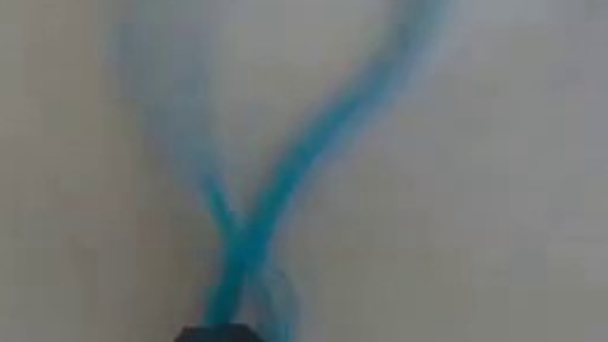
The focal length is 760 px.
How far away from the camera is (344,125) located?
0.103 m

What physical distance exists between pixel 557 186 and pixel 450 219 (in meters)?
0.016

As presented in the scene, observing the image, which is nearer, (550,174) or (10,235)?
(10,235)

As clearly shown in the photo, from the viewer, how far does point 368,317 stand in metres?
0.112

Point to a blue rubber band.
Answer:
(288, 48)

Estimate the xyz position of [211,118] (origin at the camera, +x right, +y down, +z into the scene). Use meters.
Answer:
(-0.012, -0.007, 0.098)

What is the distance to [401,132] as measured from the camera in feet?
0.348

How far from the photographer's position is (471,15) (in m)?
0.105

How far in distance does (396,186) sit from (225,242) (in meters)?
0.024

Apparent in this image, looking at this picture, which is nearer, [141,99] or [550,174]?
[141,99]

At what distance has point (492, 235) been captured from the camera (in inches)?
4.50

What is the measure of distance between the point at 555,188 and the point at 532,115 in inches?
0.45

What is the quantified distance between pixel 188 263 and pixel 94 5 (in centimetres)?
3.5

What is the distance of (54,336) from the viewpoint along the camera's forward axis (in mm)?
98

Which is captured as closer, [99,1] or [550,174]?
[99,1]

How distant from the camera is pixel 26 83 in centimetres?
8.9

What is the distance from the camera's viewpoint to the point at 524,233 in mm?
116

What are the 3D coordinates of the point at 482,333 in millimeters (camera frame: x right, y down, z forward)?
(26, 24, 118)
